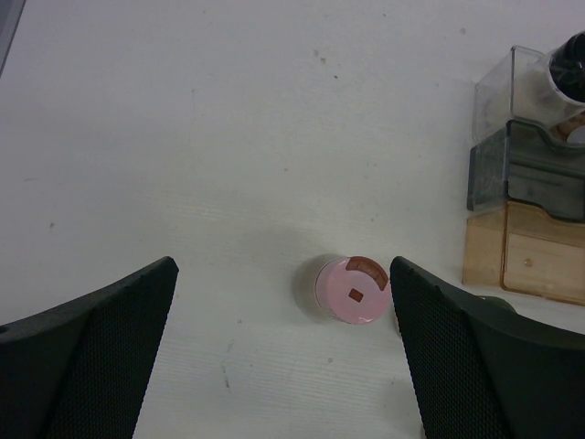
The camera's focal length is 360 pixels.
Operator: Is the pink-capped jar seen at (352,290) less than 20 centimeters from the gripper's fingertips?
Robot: yes
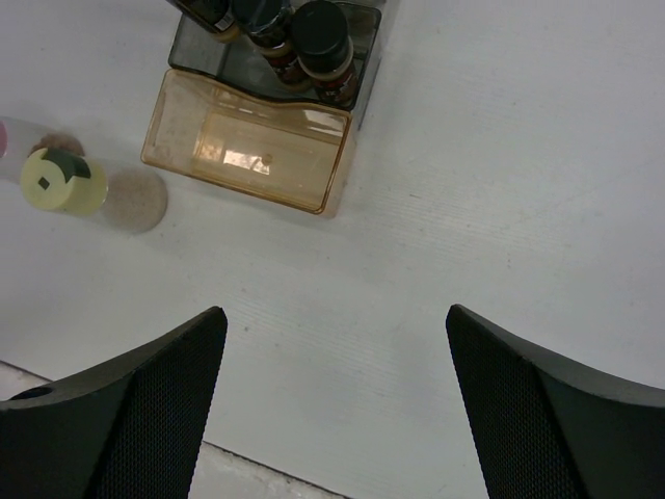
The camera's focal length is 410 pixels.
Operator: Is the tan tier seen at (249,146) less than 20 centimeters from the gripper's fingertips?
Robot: no
